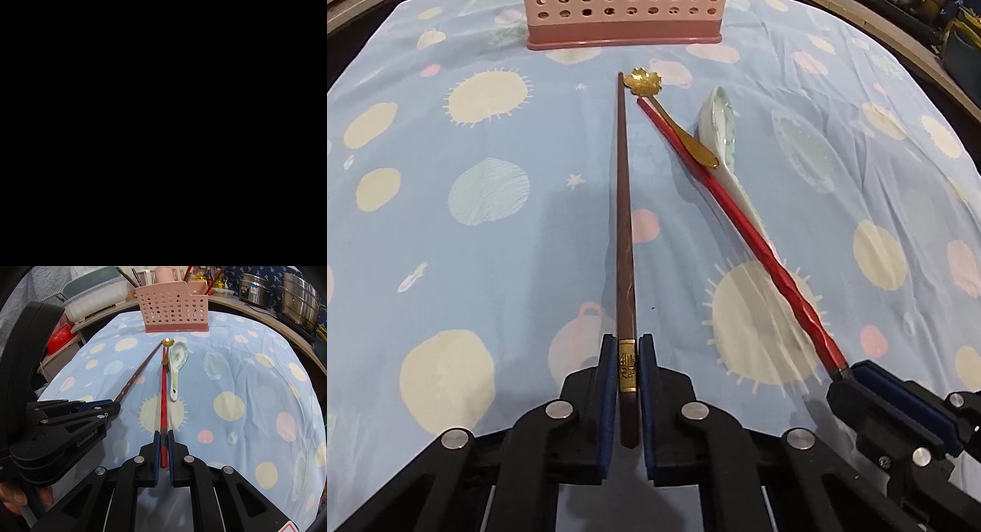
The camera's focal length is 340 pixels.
* **the spot at pixel (672, 8) depth from viewpoint:** 9 in
* **the dark brown wooden chopstick at (623, 204) depth:** 7 in
* **line length the soft blue tablecloth at (404, 227) to the dark brown wooden chopstick at (623, 204):** 5 in
* **the soft blue tablecloth at (404, 227) observed depth:** 6 in
* **the spot at pixel (510, 113) vs the spot at pixel (728, 392) nearer:** The spot at pixel (728, 392)
